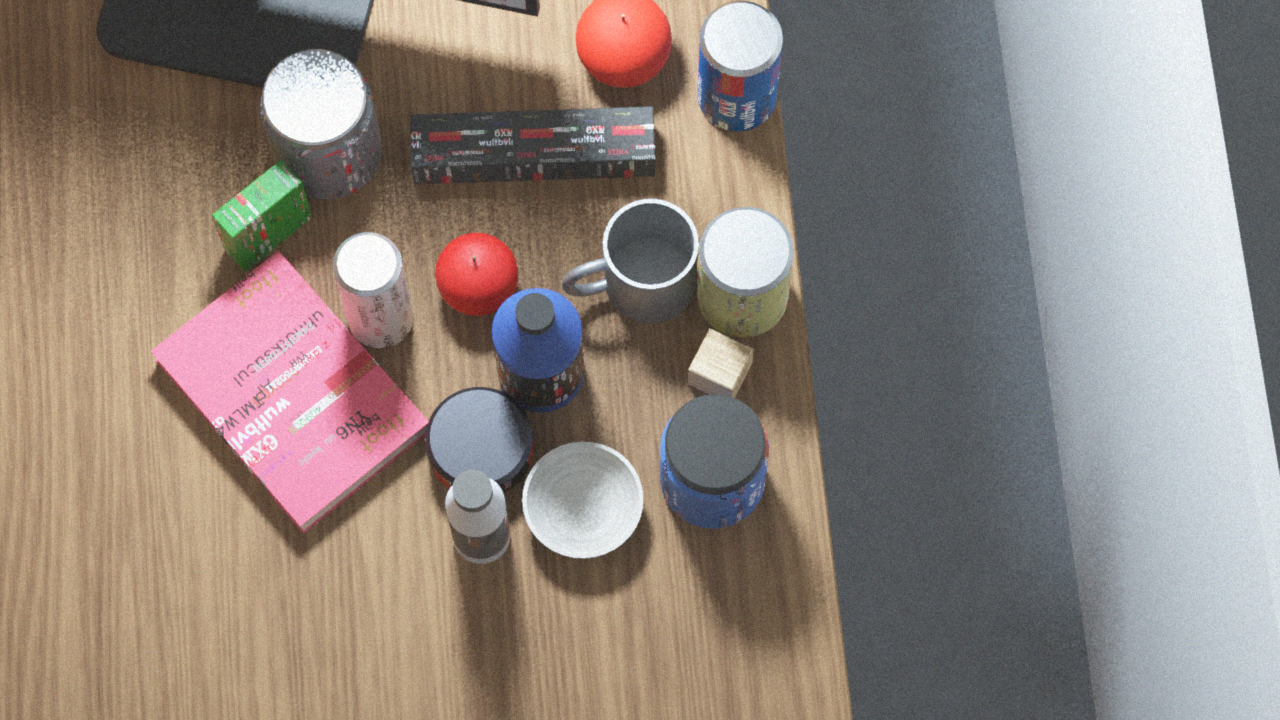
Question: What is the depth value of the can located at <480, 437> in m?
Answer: I'd estimate 2.42 m.

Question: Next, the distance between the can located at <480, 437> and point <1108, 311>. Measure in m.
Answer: Close to 0.69 m.

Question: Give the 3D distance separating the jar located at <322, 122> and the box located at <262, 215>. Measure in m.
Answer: It comes to 0.09 m.

